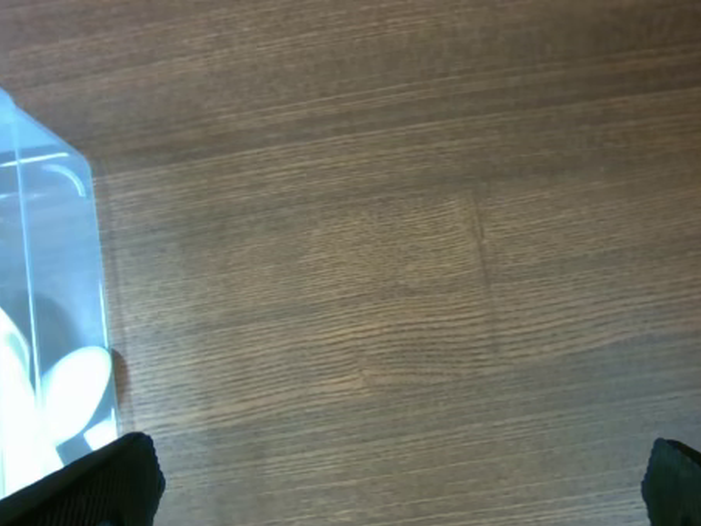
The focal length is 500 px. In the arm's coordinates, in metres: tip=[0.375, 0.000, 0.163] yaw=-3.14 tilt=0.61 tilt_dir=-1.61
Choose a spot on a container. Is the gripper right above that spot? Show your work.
Container: at (36, 331)
Where the gripper would land: (392, 402)
Error right in the picture: about -0.194 m
Error up in the picture: about 0.035 m
Picture right, in the arm's axes = (cos(yaw), sin(yaw)) = (cos(-3.14), sin(-3.14)) = (-1.000, -0.002)
Picture up, in the arm's axes = (-sin(yaw), cos(yaw)) = (0.002, -1.000)
Move = error right * picture right + error up * picture up = -0.194 * (-1.000, -0.002) + 0.035 * (0.002, -1.000) = (0.194, -0.035) m
Goal = tip + move = (0.375, 0.000) + (0.194, -0.035) = (0.569, -0.035) m
Distance to move = sqrt(0.194^2 + (-0.035)^2) = 0.197 m
Lined up (within 0.02 m)? 0.197 >= 0.02, so no
